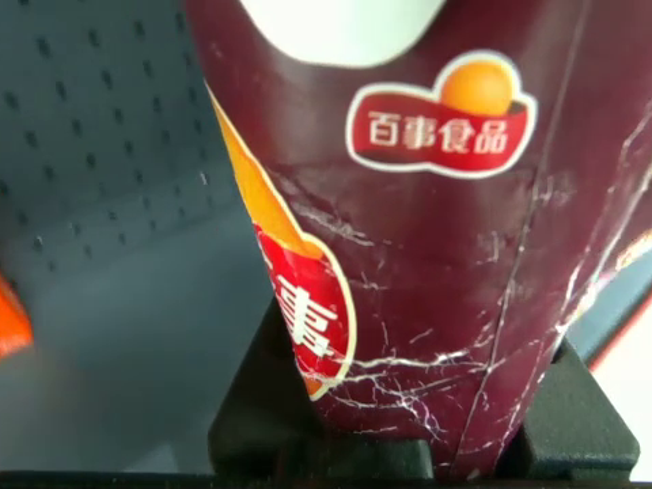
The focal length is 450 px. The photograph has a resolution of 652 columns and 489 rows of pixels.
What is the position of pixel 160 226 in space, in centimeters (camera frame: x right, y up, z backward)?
(-12.8, 1.4, -36.0)

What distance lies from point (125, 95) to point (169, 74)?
0.030m

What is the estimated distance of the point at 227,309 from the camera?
0.336 metres

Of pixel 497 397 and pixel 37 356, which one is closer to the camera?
pixel 497 397

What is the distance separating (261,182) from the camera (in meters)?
0.045

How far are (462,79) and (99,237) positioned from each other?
34.0 centimetres

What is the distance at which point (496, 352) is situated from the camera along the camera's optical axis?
0.173ft

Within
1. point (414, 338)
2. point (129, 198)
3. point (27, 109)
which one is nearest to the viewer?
point (414, 338)

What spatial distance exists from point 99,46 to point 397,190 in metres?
0.270

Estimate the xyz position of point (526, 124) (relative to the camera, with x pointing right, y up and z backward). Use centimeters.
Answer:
(1.7, 1.0, -3.6)

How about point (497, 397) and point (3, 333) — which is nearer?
point (497, 397)

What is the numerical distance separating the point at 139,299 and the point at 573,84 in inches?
13.33

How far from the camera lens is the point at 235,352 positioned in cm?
31.4

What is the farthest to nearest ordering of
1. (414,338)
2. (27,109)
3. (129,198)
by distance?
1. (129,198)
2. (27,109)
3. (414,338)

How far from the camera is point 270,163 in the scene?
0.043 m

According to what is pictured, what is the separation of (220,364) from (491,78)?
301 millimetres

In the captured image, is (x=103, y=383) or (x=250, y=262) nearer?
(x=103, y=383)

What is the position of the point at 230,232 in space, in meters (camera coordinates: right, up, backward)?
(-0.080, 0.010, -0.386)

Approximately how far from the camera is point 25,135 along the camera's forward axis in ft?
0.846

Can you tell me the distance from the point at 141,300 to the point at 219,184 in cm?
11.1

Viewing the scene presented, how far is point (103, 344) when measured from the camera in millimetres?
306

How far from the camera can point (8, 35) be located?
22.5 cm

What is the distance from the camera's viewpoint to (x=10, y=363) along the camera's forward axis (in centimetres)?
29.0
